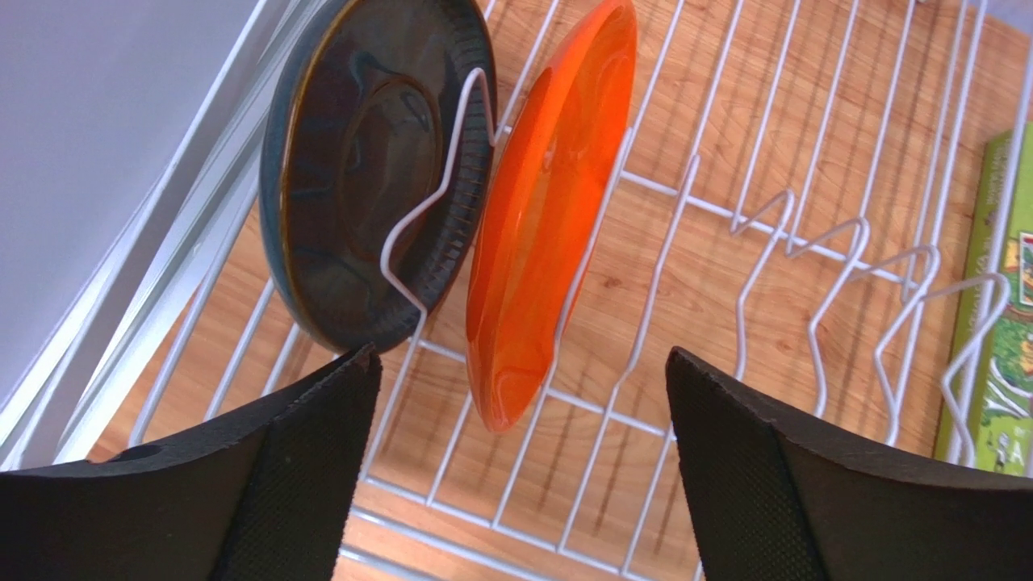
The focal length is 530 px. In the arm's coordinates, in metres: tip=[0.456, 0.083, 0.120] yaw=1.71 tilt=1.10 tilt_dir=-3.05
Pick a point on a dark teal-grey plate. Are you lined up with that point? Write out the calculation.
Dark teal-grey plate: pixel (364, 169)
Spot straight below the gripper: (511, 373)
Offset right in the image ≈ -0.051 m
Offset up in the image ≈ 0.062 m
Image right, in the arm's axes = (cos(yaw), sin(yaw)) = (cos(1.71), sin(1.71)) = (-0.139, 0.990)
Image up, in the arm's axes = (-sin(yaw), cos(yaw)) = (-0.990, -0.139)
Move = offset right · image right + offset up · image up = -0.051 · (-0.139, 0.990) + 0.062 · (-0.990, -0.139) = (-0.054, -0.059) m
Target = tip + move = (0.456, 0.083) + (-0.054, -0.059) = (0.402, 0.024) m
Length of the move = √((-0.054)² + (-0.059)²) = 0.080 m
Lined up (within 0.02 m)? 0.080 ≥ 0.02, so no
